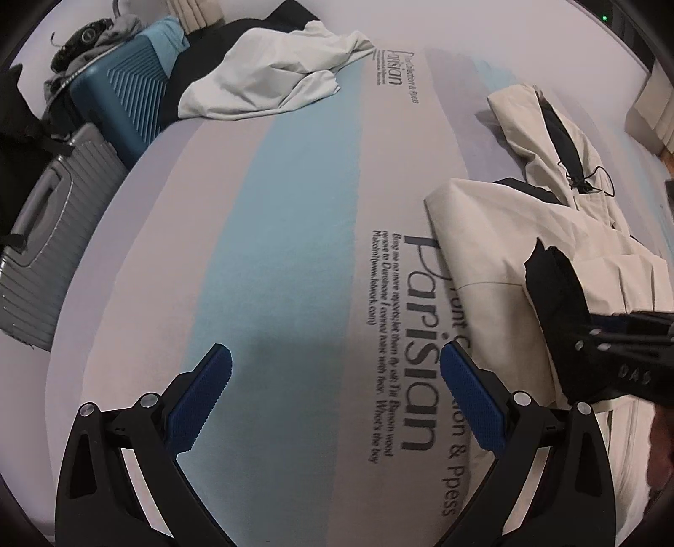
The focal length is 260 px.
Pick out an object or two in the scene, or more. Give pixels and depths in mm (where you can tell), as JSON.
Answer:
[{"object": "bed", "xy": [294, 202], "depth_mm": 277}, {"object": "teal suitcase", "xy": [122, 97]}, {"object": "grey suitcase", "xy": [46, 219]}]

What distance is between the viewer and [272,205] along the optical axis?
0.277 meters

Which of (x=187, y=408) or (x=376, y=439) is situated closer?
(x=187, y=408)

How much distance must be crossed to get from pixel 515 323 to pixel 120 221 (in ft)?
1.684

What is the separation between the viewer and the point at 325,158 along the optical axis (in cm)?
30.8

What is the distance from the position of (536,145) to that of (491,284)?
10.57 inches

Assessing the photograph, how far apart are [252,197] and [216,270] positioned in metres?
0.099

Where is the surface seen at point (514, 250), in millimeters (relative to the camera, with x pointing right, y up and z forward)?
(170, 25, 203)

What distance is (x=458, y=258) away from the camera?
0.698 feet

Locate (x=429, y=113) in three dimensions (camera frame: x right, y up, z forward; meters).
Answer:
(0.161, 0.279, 0.358)

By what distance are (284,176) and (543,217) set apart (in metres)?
0.295

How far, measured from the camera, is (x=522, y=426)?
0.050 m

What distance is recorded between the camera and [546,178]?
25.0cm

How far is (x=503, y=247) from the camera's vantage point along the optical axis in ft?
0.671

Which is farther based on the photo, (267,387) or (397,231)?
(397,231)

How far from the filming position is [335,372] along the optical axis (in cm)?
19.5

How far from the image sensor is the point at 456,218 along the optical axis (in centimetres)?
21.6

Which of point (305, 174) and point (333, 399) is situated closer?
point (333, 399)
